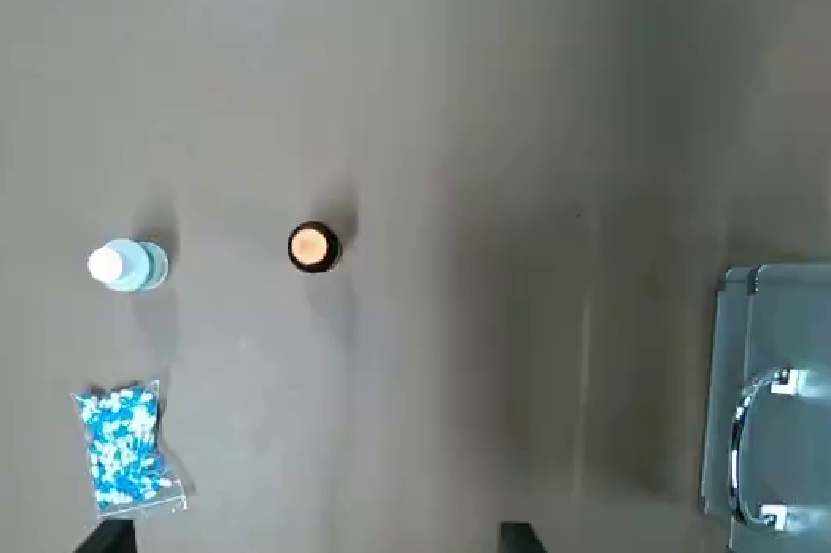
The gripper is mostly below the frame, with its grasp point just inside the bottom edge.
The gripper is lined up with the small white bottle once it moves 191 millimeters left and 59 millimeters up.
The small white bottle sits 522 millimeters from the camera.
